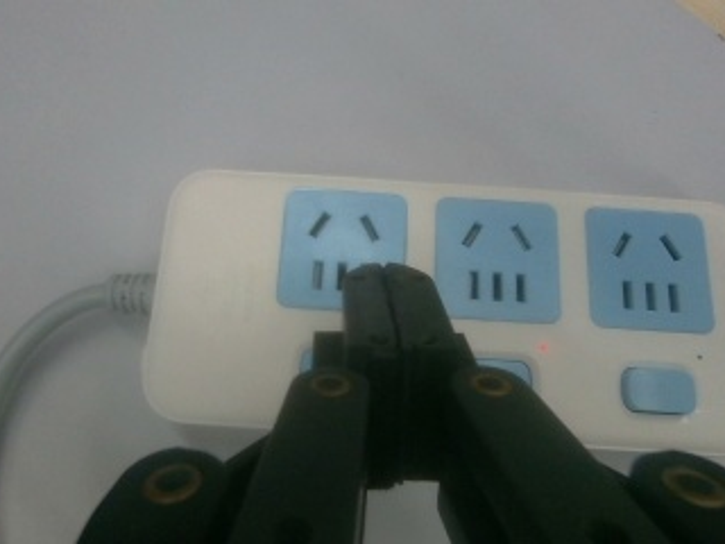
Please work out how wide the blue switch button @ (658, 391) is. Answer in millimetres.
12 millimetres.

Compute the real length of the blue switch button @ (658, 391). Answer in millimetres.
19 millimetres.

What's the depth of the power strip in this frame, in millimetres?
134 millimetres.

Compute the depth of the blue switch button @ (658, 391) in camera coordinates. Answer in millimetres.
127 millimetres.

